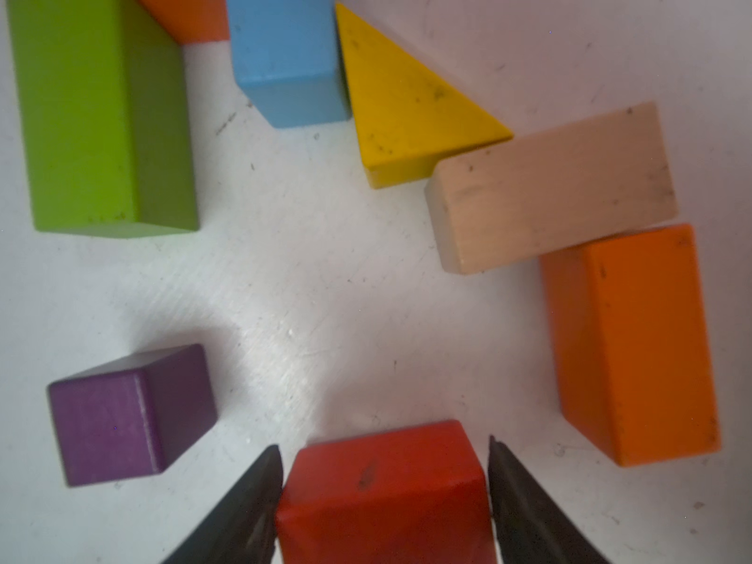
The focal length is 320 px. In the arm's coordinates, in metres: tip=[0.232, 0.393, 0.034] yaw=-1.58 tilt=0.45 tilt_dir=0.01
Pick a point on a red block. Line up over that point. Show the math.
Red block: at (381, 492)
Spot straight below the gripper: (391, 462)
Offset right in the image ≈ -0.002 m
Offset up in the image ≈ 0.001 m
Image right, in the arm's axes = (cos(yaw), sin(yaw)) = (cos(-1.58), sin(-1.58)) = (-0.009, -1.000)
Image up, in the arm's axes = (-sin(yaw), cos(yaw)) = (1.000, -0.009)
Move = offset right · image right + offset up · image up = -0.002 · (-0.009, -1.000) + 0.001 · (1.000, -0.009) = (0.001, 0.002) m
Goal = tip + move = (0.232, 0.393) + (0.001, 0.002) = (0.233, 0.395) m
Distance to move = √(0.001² + 0.002²) = 0.002 m
Already lined up (within 0.02 m)? 0.002 < 0.02, so yes
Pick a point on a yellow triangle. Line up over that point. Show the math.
Yellow triangle: at (406, 97)
Spot straight below the gripper: (391, 462)
Offset right in the image ≈ 0.004 m
Offset up in the image ≈ 0.098 m
Image right, in the arm's axes = (cos(yaw), sin(yaw)) = (cos(-1.58), sin(-1.58)) = (-0.009, -1.000)
Image up, in the arm's axes = (-sin(yaw), cos(yaw)) = (1.000, -0.009)
Move = offset right · image right + offset up · image up = 0.004 · (-0.009, -1.000) + 0.098 · (1.000, -0.009) = (0.098, -0.005) m
Goal = tip + move = (0.232, 0.393) + (0.098, -0.005) = (0.330, 0.388) m
Distance to move = √(0.098² + (-0.005)²) = 0.098 m
Already lined up (within 0.02 m)? 0.098 ≥ 0.02, so no
